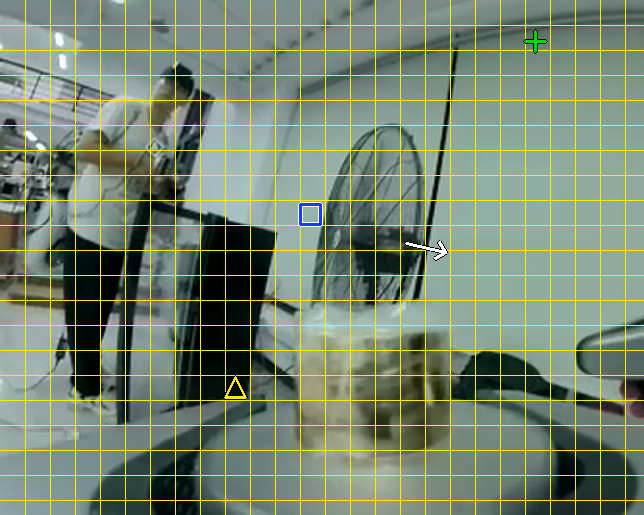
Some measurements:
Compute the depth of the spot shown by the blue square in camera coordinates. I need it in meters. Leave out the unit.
2.53
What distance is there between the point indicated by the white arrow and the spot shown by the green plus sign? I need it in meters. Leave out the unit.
1.43
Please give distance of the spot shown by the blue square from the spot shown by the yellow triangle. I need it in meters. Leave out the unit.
1.49
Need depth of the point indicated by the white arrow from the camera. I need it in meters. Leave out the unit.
1.53
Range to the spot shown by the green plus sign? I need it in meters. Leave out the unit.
1.17
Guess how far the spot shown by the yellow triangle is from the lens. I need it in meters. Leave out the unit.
1.71
